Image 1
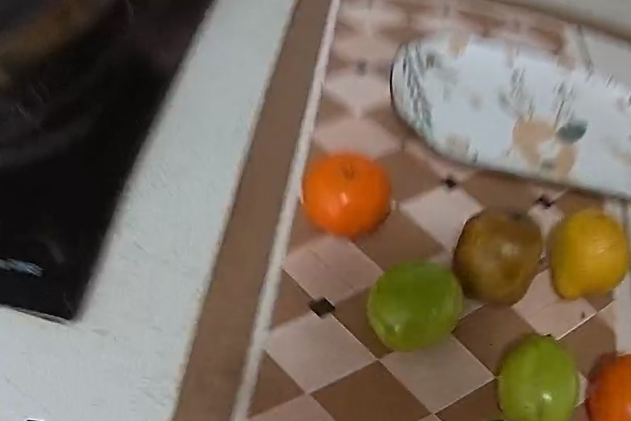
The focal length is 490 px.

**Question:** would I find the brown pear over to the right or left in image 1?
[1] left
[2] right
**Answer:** [2] right

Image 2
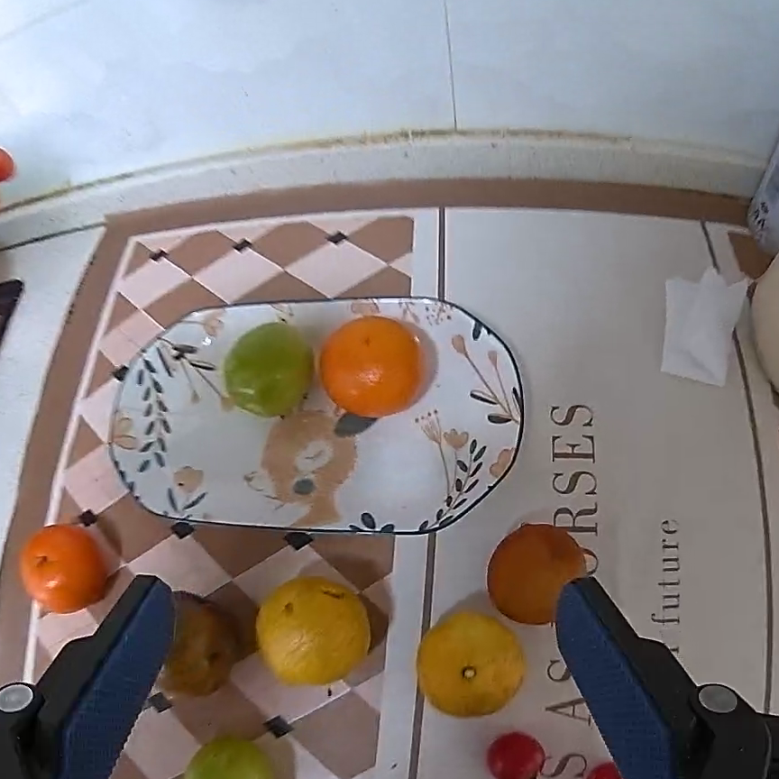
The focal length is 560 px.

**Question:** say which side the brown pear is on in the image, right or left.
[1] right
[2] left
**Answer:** [2] left

